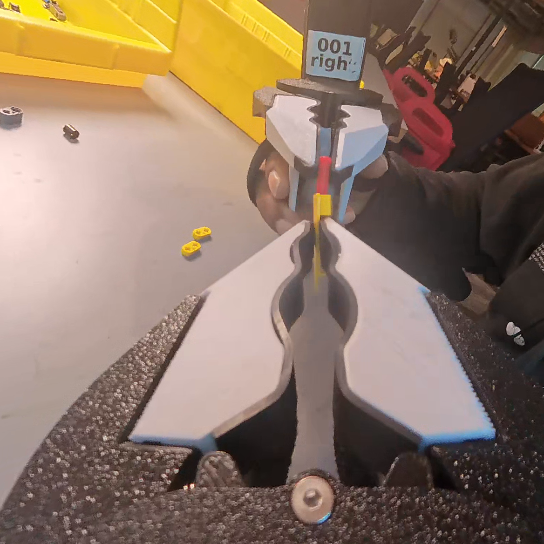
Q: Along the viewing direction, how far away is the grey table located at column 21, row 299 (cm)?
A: The camera is 20.1cm from the grey table located at column 21, row 299.
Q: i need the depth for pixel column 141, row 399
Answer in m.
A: Pixel column 141, row 399 sits about 0.075m away.
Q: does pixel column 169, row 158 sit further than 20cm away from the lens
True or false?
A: True
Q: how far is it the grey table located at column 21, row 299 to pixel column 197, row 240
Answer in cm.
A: The distance is about 11.6cm.
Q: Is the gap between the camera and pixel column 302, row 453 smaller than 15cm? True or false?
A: False
